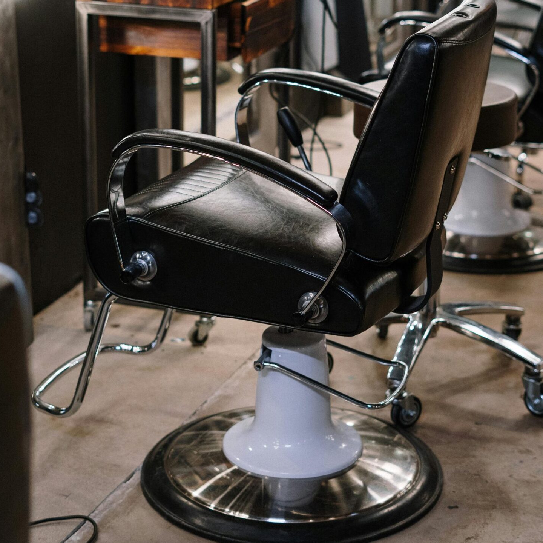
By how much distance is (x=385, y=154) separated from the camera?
1.35m

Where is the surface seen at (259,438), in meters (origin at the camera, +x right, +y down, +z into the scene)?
(-0.02, 0.33, 1.80)

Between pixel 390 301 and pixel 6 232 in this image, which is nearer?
pixel 390 301

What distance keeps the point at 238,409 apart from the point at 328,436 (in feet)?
1.03

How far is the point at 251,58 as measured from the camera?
237 cm

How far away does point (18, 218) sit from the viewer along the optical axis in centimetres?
237

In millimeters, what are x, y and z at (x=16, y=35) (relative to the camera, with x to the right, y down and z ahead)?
(-652, -604, 2295)

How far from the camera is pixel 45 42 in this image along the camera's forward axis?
245 centimetres

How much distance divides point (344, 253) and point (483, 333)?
96 cm

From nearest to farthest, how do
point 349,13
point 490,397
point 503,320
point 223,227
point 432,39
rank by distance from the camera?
point 432,39 → point 223,227 → point 490,397 → point 503,320 → point 349,13

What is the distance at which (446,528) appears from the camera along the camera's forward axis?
67.1 inches

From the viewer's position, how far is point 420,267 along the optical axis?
1.61m

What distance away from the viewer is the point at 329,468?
5.80 ft

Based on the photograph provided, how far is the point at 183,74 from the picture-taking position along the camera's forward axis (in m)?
2.92

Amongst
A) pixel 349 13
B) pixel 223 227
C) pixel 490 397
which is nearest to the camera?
pixel 223 227

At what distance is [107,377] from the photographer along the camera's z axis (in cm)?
227

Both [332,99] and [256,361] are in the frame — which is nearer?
[256,361]

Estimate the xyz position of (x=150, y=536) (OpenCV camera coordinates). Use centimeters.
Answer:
(-22, 49, 167)

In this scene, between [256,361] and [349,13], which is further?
[349,13]

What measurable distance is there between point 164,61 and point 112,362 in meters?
1.05

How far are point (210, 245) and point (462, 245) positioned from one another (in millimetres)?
1728

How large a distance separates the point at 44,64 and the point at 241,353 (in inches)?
37.7

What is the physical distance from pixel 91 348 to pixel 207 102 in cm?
82
